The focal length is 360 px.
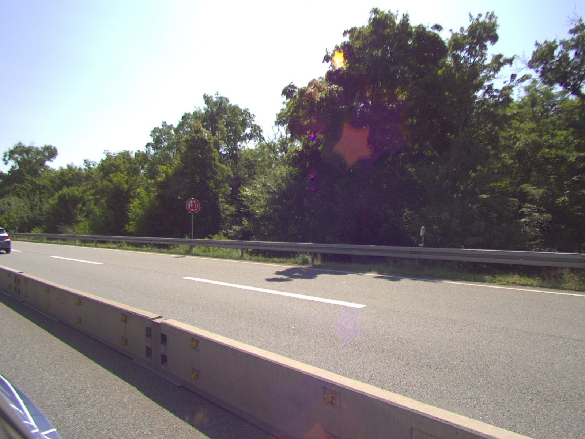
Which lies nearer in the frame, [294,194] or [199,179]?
[294,194]

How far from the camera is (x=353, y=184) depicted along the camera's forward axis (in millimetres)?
16587

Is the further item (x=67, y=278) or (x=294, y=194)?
(x=294, y=194)

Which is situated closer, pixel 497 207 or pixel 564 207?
pixel 497 207

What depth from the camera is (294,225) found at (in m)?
18.2

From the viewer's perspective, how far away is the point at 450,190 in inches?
529

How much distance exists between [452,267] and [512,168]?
15577 mm

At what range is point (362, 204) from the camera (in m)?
15.4

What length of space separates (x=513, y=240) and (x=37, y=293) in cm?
1349

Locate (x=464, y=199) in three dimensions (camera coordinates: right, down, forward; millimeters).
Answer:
(6635, -760, 13753)

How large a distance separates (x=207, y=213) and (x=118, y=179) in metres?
11.3

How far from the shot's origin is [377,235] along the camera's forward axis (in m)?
17.0

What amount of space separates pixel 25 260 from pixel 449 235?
18864mm

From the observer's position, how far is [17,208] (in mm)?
57737

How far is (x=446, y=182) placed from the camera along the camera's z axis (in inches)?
547

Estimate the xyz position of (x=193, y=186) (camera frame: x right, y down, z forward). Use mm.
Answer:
(-8261, -2731, 31027)

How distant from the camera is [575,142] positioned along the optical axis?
1621 centimetres

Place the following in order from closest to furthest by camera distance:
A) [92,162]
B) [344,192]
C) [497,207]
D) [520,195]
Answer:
[497,207] → [344,192] → [520,195] → [92,162]

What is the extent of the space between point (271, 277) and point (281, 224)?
8548mm

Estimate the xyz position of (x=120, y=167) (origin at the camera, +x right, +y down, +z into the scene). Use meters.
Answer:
(-17.51, -5.19, 37.94)

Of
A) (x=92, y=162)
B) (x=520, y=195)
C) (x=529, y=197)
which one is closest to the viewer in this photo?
(x=529, y=197)

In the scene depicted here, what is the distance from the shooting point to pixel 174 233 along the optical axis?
2914 cm

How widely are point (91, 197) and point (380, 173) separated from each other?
32.7 metres
